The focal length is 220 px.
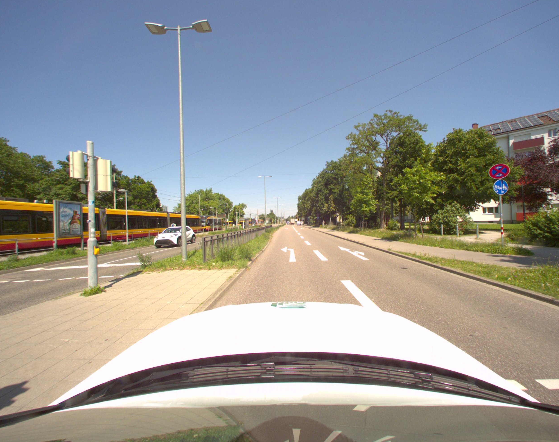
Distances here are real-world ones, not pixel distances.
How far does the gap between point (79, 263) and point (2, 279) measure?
3.03 m

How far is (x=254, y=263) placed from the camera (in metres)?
8.15

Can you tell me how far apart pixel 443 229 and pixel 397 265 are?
13215 mm

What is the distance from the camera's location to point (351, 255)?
32.2ft

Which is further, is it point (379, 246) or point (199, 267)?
point (379, 246)

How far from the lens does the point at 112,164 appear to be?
545 centimetres

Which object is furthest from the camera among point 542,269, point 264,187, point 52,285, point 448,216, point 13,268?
point 264,187

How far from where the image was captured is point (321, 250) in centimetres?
1155

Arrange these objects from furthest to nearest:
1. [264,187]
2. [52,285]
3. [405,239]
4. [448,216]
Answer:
[264,187], [448,216], [405,239], [52,285]

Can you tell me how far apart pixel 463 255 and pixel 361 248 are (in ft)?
14.8

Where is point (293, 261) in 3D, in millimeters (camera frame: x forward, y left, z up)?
(8461, -565, -1550)

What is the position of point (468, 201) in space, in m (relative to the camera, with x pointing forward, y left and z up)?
(19.72, -17.66, 1.83)

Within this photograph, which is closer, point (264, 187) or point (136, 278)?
point (136, 278)

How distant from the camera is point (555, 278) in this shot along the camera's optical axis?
443cm

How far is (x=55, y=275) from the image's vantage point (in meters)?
7.88

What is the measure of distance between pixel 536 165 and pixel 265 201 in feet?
97.1

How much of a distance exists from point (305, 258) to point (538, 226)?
11.3 metres

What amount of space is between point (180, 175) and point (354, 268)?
6.77m

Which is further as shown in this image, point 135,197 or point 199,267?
point 135,197

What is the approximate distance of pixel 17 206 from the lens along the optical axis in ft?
48.0

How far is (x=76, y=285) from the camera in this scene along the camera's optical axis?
6.26 m

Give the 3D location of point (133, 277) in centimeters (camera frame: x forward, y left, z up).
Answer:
(650, 426, -163)

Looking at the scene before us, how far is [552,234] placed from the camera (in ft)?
31.2
